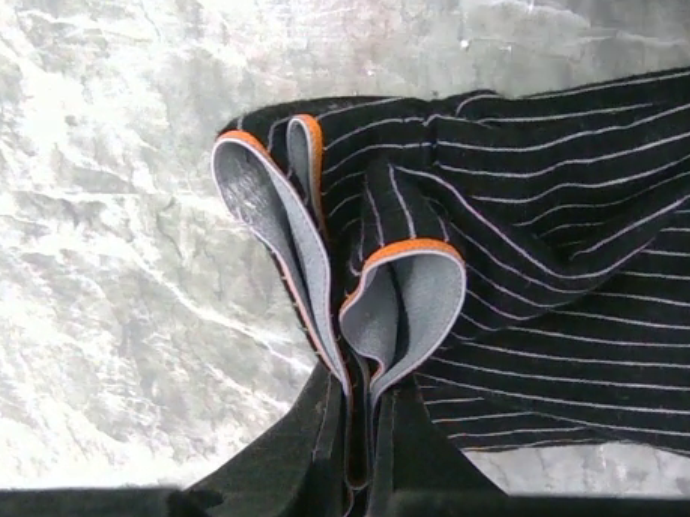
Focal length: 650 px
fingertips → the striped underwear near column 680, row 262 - 7.1 cm.
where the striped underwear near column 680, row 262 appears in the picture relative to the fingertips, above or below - Above.
